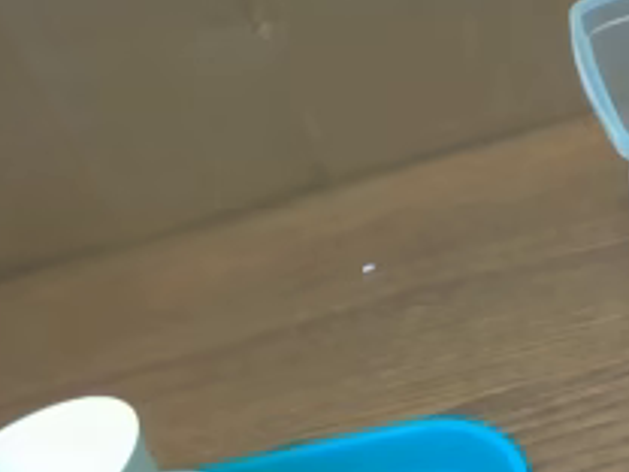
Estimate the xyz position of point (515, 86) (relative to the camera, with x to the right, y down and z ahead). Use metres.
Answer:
(0.129, -0.096, 0.612)

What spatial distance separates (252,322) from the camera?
55.3cm

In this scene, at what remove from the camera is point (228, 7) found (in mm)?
617

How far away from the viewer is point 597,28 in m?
0.454

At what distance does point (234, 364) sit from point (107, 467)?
0.214m

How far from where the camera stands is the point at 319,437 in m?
0.438

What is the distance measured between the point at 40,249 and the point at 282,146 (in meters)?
0.196

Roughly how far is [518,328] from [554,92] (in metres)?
0.220

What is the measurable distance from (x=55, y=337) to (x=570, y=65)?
35.7 cm

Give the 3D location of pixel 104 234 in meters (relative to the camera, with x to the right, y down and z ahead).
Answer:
(-0.142, -0.002, 0.716)

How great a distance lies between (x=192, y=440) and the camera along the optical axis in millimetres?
476

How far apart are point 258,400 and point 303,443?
0.050 metres

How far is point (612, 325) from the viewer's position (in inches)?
16.54

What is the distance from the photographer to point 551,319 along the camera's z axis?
444 millimetres

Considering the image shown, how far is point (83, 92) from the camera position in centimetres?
66.3

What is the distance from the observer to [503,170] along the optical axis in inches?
23.32

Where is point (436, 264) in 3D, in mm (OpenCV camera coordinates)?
(67, 15, 525)

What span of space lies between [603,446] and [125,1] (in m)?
0.413
